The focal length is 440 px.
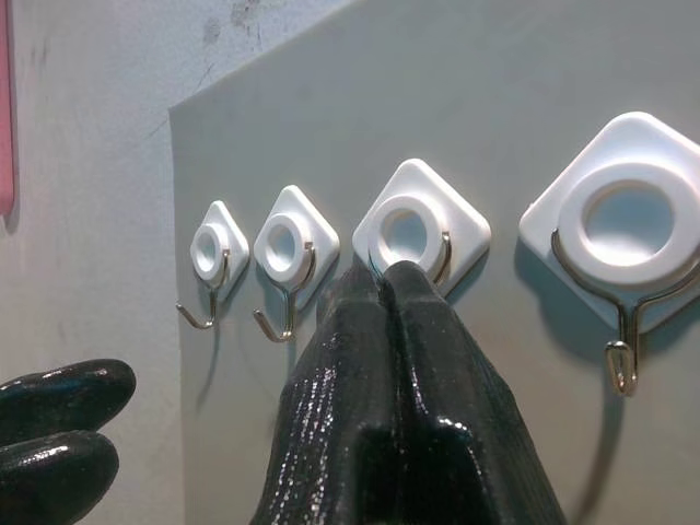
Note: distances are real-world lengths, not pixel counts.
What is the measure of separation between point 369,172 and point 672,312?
10.2 centimetres

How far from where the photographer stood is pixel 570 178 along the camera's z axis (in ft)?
0.381

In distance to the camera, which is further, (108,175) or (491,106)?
(108,175)

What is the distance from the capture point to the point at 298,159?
193 mm

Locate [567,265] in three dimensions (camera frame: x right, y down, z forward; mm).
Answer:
(57, 2, 116)

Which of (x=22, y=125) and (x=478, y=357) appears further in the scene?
(x=22, y=125)

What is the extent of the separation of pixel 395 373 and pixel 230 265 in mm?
172

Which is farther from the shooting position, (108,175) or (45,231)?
(45,231)

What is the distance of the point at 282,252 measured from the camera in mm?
194

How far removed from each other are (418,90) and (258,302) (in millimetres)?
122

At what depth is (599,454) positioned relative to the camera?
4.49 inches

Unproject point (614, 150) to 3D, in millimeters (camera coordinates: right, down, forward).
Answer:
(64, -26, 108)

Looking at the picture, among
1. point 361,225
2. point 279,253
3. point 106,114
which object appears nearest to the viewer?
point 361,225

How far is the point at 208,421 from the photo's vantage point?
250 millimetres

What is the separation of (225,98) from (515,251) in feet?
0.582

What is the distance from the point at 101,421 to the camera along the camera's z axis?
0.487 feet

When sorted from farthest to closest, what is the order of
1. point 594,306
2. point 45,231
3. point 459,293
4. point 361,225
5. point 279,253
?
point 45,231 → point 279,253 → point 361,225 → point 459,293 → point 594,306

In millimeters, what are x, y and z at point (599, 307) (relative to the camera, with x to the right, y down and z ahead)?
(63, 13, 112)

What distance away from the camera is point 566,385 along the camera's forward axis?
11.9cm

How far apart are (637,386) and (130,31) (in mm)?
379

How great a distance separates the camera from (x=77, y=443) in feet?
0.372

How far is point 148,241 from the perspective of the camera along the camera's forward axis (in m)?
0.312

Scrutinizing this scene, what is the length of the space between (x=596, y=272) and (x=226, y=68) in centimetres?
20.9
